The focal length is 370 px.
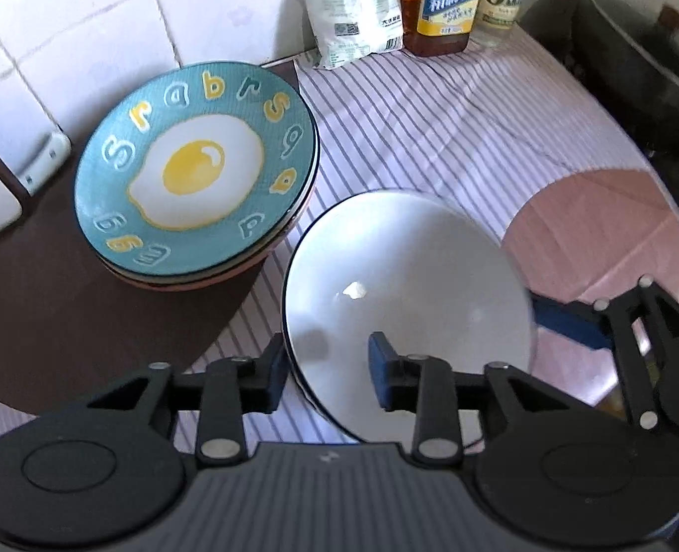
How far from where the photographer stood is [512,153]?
314mm

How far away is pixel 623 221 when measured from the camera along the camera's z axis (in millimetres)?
293

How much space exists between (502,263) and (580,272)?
6.24 inches

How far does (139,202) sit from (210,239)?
7.8 cm

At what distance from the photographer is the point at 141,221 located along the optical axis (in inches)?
10.05

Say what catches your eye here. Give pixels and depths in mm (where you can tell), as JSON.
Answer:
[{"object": "white bowl", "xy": [422, 276], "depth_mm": 188}, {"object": "teal fried-egg plate", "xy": [196, 167], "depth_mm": 270}, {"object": "white bag", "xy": [353, 3], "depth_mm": 281}, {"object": "dark pan", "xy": [641, 72]}, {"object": "striped cloth", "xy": [447, 122], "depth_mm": 324}]

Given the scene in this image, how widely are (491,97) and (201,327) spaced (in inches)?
14.11

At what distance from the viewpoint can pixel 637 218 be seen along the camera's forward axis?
296 millimetres

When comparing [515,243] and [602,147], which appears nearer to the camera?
[515,243]

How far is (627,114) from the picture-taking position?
343 millimetres

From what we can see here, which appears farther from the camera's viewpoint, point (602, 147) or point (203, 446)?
point (602, 147)

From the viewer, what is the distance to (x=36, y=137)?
276 millimetres

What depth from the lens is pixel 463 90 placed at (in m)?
0.341

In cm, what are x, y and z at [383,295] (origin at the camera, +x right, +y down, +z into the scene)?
(2.2, 0.9, 18.1)

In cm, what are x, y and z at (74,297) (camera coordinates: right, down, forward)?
(-22.6, 2.1, 25.9)

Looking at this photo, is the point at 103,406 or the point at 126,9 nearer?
the point at 103,406

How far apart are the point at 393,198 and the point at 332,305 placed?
2.21 inches

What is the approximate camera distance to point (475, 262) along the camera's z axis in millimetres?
183
